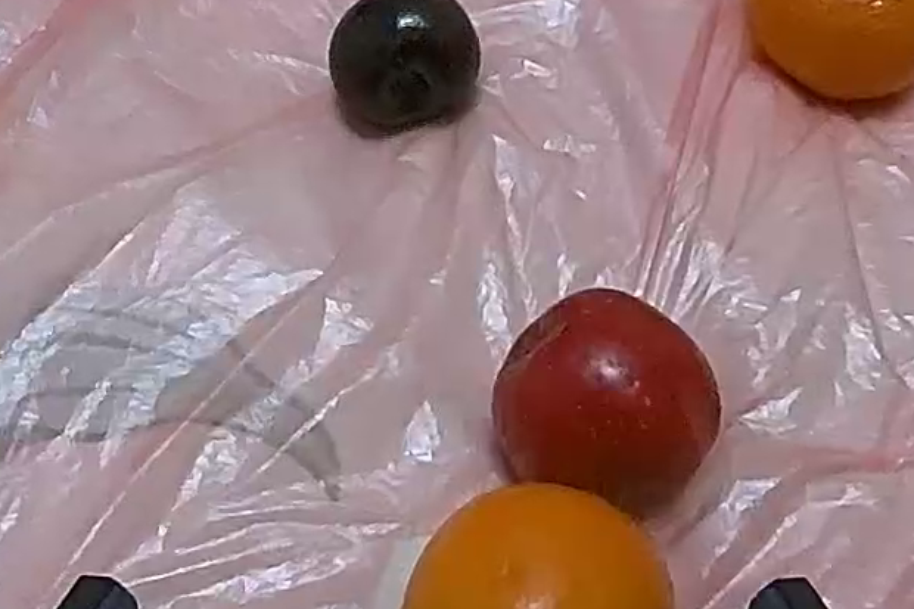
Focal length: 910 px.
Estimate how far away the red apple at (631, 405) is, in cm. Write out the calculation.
True size ≈ 3.3 cm
Edge pixels: (500, 365), (719, 433)
Size in the image = √((719 - 500)² + (433 - 365)²) = 229 px
Distance from the camera = focal length × true size / size in the image = 910 × 3.3 / 229 = 13.1 cm
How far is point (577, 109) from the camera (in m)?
0.169
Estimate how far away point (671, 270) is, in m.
0.151
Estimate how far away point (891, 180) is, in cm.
16.2
